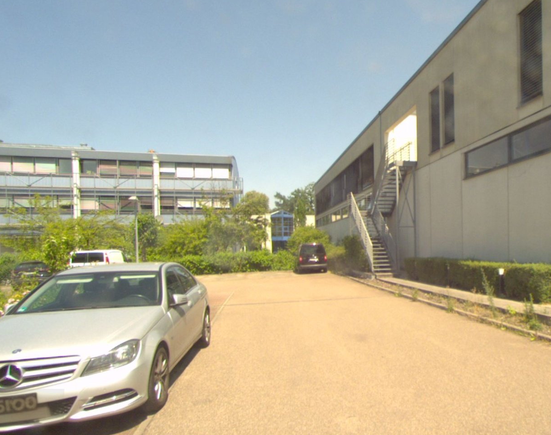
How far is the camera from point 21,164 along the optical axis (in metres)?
40.4

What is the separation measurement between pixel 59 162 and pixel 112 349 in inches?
1581

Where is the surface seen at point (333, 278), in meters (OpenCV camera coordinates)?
(3.17, 3.19, 21.27)

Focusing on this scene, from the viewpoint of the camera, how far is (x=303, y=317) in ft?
33.9

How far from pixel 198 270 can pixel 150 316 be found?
23.9 metres

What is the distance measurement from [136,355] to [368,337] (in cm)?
451

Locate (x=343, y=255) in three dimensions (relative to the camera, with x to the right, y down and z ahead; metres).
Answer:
(4.18, 2.26, 24.34)

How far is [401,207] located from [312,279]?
19.5ft

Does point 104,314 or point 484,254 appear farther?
point 484,254

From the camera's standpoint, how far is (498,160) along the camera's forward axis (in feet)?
44.8

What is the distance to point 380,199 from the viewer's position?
2412 centimetres

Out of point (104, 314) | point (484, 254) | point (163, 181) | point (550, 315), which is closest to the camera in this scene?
point (104, 314)

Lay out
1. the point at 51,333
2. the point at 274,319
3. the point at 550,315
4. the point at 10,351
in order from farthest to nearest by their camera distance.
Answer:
the point at 274,319, the point at 550,315, the point at 51,333, the point at 10,351

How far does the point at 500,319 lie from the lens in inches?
291

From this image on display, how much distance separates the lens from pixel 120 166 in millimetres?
40621

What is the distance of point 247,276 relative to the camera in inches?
1056

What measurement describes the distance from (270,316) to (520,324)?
20.0 ft

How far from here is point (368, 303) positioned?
39.7 ft

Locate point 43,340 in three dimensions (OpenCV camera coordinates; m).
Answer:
(-2.04, 1.16, 4.45)

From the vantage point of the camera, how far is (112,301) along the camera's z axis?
7.06 metres

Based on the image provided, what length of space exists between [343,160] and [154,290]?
3157cm

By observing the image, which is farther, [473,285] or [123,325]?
[473,285]

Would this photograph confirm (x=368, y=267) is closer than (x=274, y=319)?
No
